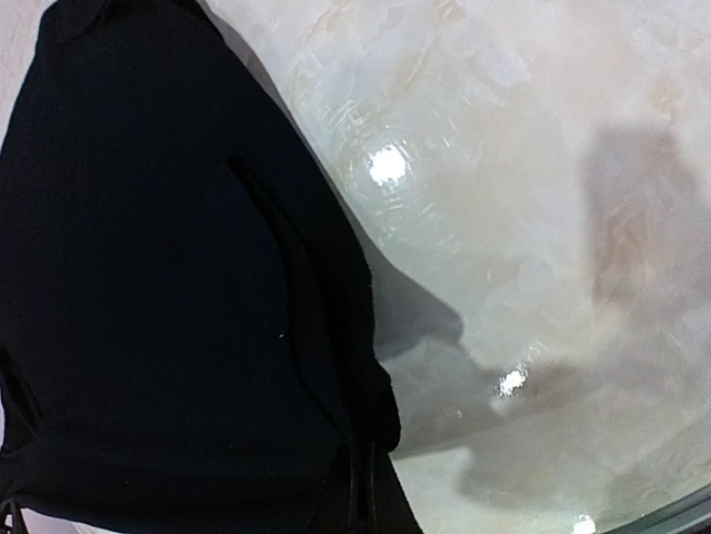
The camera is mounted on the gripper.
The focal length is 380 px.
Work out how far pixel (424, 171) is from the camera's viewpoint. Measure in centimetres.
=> 12.0
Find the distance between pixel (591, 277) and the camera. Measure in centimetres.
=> 10.6
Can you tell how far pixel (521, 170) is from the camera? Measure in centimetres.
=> 10.8
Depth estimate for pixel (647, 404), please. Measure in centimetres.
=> 10.5
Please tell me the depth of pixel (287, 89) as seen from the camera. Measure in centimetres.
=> 13.1
